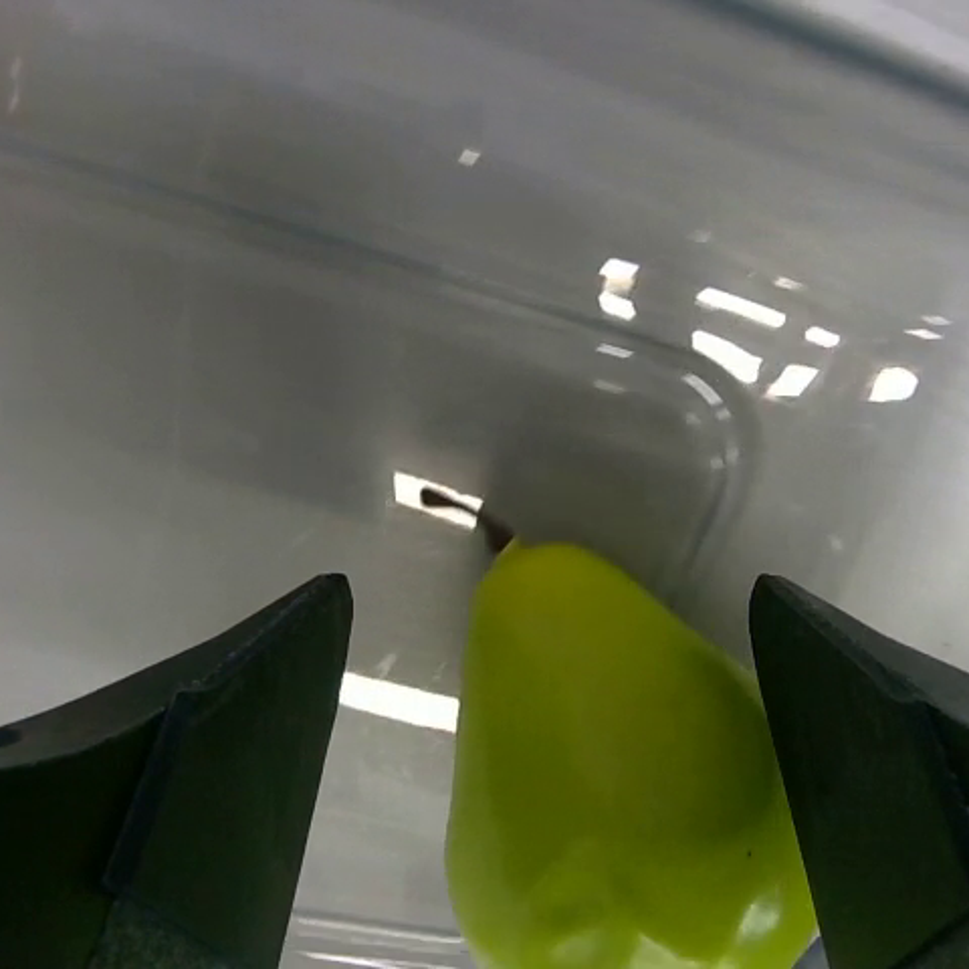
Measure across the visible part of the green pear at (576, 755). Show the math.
Real size ≈ 5.5 cm
Endpoints: (457, 755), (774, 755)
Size in pixels = 774 - 457 = 317 px
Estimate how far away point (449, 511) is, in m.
0.165
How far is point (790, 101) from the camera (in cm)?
13.2
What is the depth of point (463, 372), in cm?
15.1
